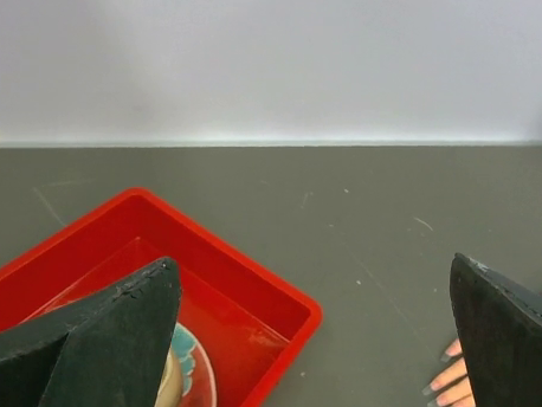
Looking at the surface at 191,350 and the surface at 155,230, the one further back is the surface at 155,230.
Of the two, the surface at 76,379 and the nails at pixel 430,389, the one nearest the camera is the surface at 76,379.
Looking through the camera, the surface at 1,117 is about 730mm away.
The camera sees the surface at 206,344 at a depth of 542mm.
The distance from the nails at pixel 430,389 to the surface at 191,350 is 283mm.
Of the pair the surface at 150,2 and the surface at 469,78, the one farther out is the surface at 469,78.
The straight-line distance between the surface at 76,379 and the surface at 1,117 is 756mm.
